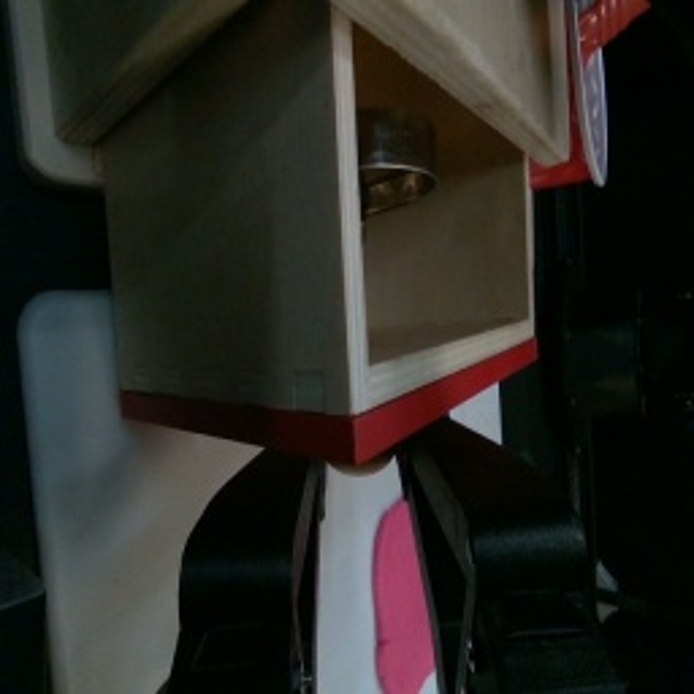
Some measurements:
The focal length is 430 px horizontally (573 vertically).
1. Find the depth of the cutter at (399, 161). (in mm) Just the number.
119
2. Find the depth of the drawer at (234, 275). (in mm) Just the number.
77
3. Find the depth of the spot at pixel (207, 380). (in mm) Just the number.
85
